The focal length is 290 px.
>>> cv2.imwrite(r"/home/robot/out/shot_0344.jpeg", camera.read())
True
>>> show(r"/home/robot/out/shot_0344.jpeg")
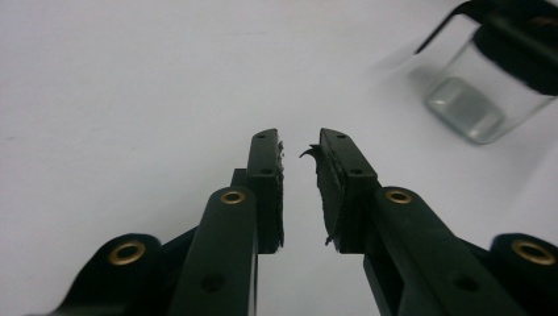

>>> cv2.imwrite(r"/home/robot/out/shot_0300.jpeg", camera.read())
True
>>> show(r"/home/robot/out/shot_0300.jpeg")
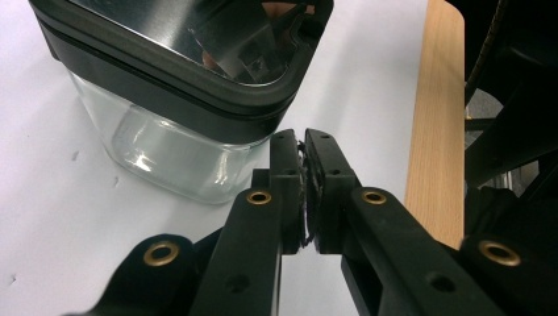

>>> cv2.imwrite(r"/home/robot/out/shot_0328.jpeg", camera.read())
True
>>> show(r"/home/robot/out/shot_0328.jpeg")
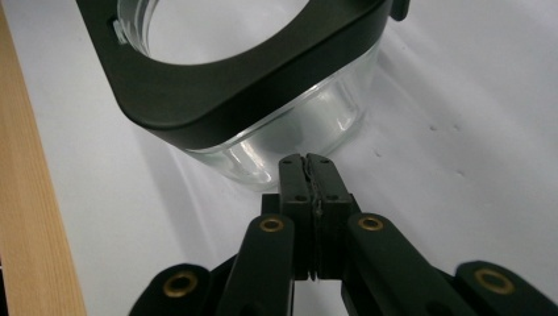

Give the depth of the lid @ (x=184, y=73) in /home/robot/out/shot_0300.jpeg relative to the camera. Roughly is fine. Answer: 7 centimetres, roughly.
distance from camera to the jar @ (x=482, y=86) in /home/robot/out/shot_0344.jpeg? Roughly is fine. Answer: Close to 23 centimetres.
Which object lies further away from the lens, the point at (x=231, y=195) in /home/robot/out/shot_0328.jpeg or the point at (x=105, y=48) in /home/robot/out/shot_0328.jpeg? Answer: The point at (x=231, y=195) in /home/robot/out/shot_0328.jpeg is further away.
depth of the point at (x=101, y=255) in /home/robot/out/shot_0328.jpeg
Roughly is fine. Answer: It's 15 centimetres away.
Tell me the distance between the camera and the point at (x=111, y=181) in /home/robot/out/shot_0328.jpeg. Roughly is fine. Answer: Estimated at 16 centimetres.
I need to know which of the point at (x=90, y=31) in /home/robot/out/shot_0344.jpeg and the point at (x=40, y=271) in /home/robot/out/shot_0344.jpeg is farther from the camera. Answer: The point at (x=90, y=31) in /home/robot/out/shot_0344.jpeg is farther.
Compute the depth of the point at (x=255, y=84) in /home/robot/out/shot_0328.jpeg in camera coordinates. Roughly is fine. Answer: It's about 6 centimetres away.
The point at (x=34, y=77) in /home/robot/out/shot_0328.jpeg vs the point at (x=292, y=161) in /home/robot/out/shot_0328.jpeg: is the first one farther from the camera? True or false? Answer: true
